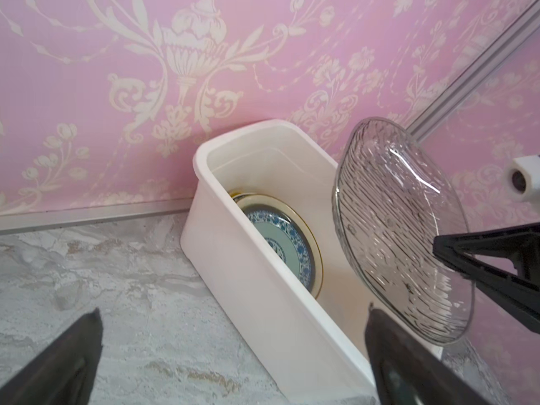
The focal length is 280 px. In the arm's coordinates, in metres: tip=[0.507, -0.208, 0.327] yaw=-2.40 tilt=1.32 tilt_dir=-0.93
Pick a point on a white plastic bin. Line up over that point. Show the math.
White plastic bin: pixel (302, 333)
Going straight down, the gripper lands: below the image
Offset right in the image ≈ 0.152 m
Offset up in the image ≈ 0.070 m
Image right, in the arm's axes = (cos(yaw), sin(yaw)) = (cos(-2.40), sin(-2.40)) = (-0.737, -0.675)
Image up, in the arm's axes = (-sin(yaw), cos(yaw)) = (0.675, -0.737)
Move = offset right * image right + offset up * image up = 0.152 * (-0.737, -0.675) + 0.070 * (0.675, -0.737) = (-0.065, -0.154) m
Target = tip + move = (0.507, -0.208) + (-0.065, -0.154) = (0.442, -0.362) m
Length of the move = sqrt((-0.065)^2 + (-0.154)^2) = 0.167 m
Lined up already (within 0.02 m)? 0.167 >= 0.02, so no
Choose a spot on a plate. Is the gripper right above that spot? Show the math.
Plate: pixel (285, 230)
Going straight down, the gripper lands: below the image
Offset right in the image ≈ 0.203 m
Offset up in the image ≈ 0.250 m
Image right, in the arm's axes = (cos(yaw), sin(yaw)) = (cos(-2.40), sin(-2.40)) = (-0.737, -0.675)
Image up, in the arm's axes = (-sin(yaw), cos(yaw)) = (0.675, -0.737)
Move = offset right * image right + offset up * image up = 0.203 * (-0.737, -0.675) + 0.250 * (0.675, -0.737) = (0.019, -0.321) m
Target = tip + move = (0.507, -0.208) + (0.019, -0.321) = (0.526, -0.529) m
Length of the move = sqrt(0.019^2 + (-0.321)^2) = 0.322 m
Lined up (within 0.02 m)? 0.322 >= 0.02, so no
